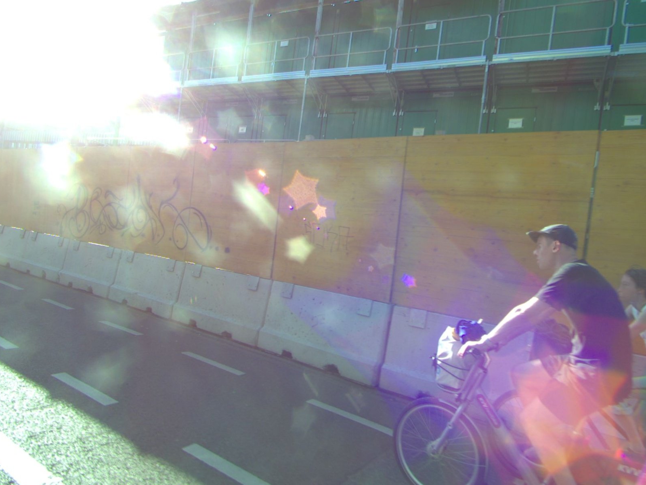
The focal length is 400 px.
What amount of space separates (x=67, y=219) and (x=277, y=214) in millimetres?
6194

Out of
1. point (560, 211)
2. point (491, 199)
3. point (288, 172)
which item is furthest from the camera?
point (288, 172)

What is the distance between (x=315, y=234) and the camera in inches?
222

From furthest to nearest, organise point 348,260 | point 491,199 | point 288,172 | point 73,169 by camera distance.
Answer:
point 73,169, point 288,172, point 348,260, point 491,199

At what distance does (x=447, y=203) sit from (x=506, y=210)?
0.65 metres

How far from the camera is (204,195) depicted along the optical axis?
6.98 metres

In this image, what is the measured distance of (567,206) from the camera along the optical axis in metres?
3.93

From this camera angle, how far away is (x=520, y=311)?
4.14 metres

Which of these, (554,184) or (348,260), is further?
(348,260)

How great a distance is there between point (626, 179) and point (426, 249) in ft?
6.75

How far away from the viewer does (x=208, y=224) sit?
271 inches

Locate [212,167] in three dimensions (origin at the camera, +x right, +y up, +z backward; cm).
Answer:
(-185, 122, -688)

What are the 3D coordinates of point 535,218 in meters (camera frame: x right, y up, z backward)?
(2.24, 0.25, -4.08)

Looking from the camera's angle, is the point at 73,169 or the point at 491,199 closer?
the point at 491,199

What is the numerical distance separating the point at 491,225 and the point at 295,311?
285cm

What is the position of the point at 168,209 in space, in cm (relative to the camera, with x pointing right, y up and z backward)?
(-282, 58, -749)

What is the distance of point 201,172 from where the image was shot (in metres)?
7.04

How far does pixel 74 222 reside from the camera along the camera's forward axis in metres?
9.28

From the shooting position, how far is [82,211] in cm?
923

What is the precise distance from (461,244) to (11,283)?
9156 millimetres

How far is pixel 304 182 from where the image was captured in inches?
227

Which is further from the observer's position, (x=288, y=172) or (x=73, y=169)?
(x=73, y=169)

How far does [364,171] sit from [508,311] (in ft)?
7.85
